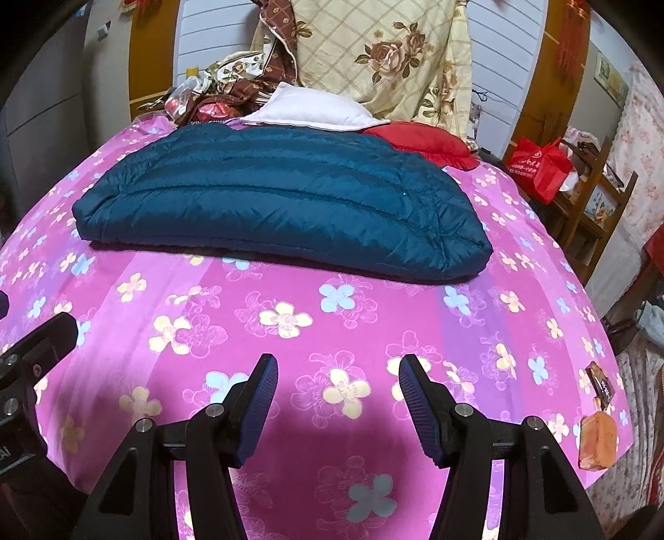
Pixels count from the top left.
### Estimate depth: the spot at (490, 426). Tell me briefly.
Along the camera's viewing axis, the spot at (490, 426) is 2.4 in out.

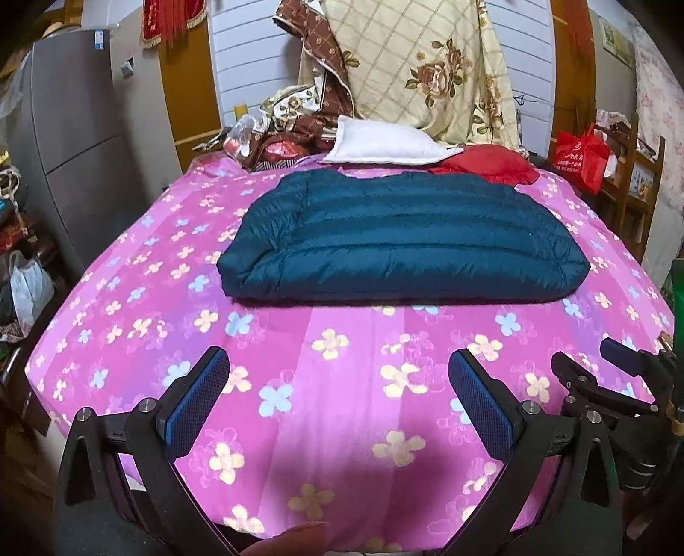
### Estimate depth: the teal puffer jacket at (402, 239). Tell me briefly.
Along the camera's viewing axis, the teal puffer jacket at (402, 239) is 12.0 in out.

